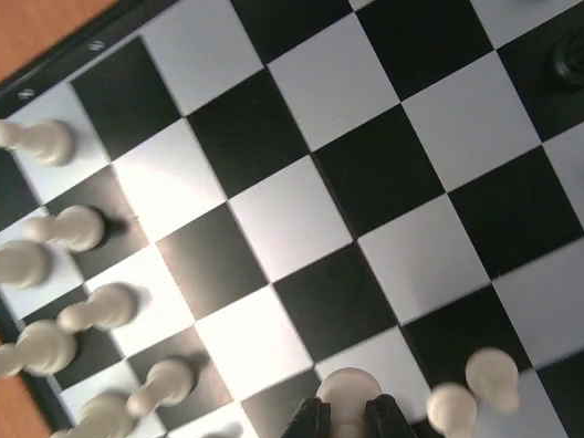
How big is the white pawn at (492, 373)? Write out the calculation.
Real span ≈ 1.8 cm
Endpoints: (492, 348), (492, 406)
Apparent span = 406 - 348 = 58 px
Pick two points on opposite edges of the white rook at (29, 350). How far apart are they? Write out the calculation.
Real span ≈ 1.7 cm
Endpoints: (27, 327), (32, 373)
Apparent span = √((32 - 27)² + (373 - 327)²) = 46 px
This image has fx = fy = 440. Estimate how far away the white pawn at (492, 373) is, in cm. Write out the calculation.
Distance from the camera = focal length × real span / apparent span = 440 × 1.8 / 58 = 13.7 cm
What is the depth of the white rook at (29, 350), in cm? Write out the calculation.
Distance from the camera = focal length × real span / apparent span = 440 × 1.7 / 46 = 16.3 cm
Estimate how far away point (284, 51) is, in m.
0.138
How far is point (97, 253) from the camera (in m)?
0.154
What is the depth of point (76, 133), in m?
0.150
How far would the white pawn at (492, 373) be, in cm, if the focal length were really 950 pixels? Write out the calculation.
Distance from the camera = focal length × real span / apparent span = 950 × 1.8 / 58 = 29.5 cm
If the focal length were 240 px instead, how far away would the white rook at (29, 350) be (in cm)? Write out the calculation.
Distance from the camera = focal length × real span / apparent span = 240 × 1.7 / 46 = 8.9 cm
